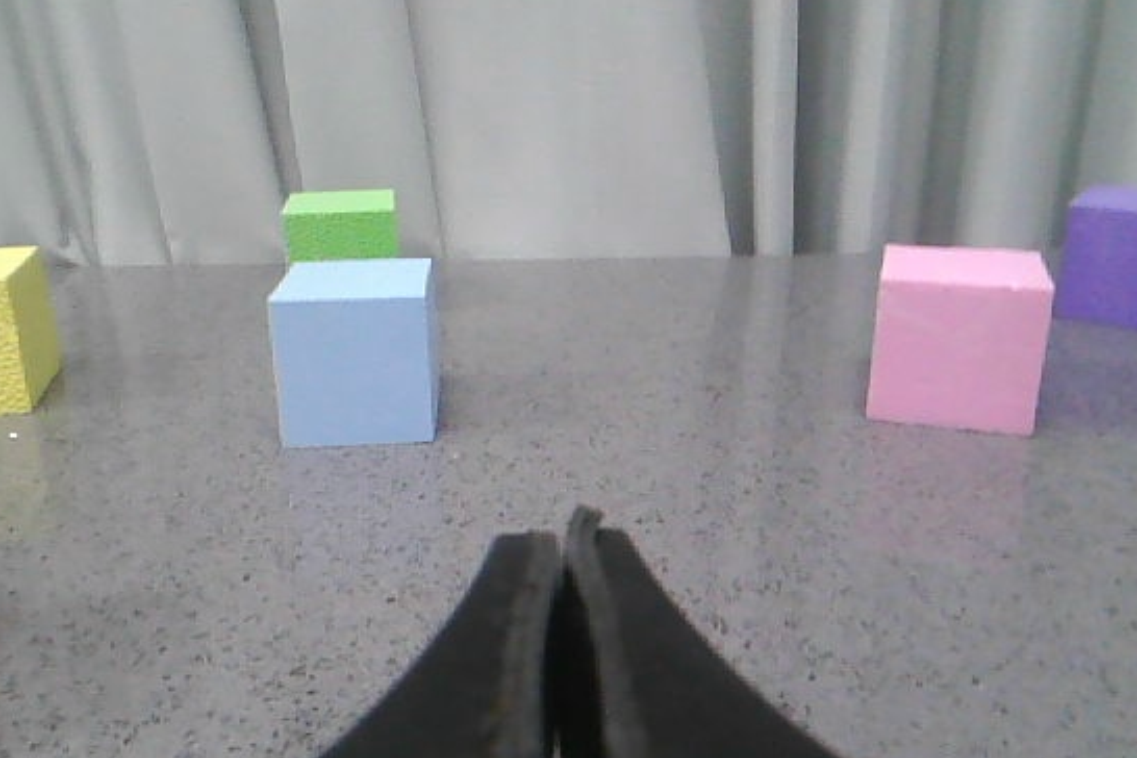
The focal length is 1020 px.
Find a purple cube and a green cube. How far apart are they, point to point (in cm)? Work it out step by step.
Purple cube: pixel (1131, 261), depth ≈ 52.1 cm
Green cube: pixel (350, 221), depth ≈ 55.4 cm
Offset across the image ≈ 40.3 cm
Depth offset = 55.4 − 52.1 = 3.3 cm
Distance = √(offset across the image² + depth offset²) = √(40.3² + 3.3²) = 40.4 cm
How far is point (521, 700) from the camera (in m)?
0.080
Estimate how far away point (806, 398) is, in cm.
44.9
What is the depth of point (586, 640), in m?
0.097
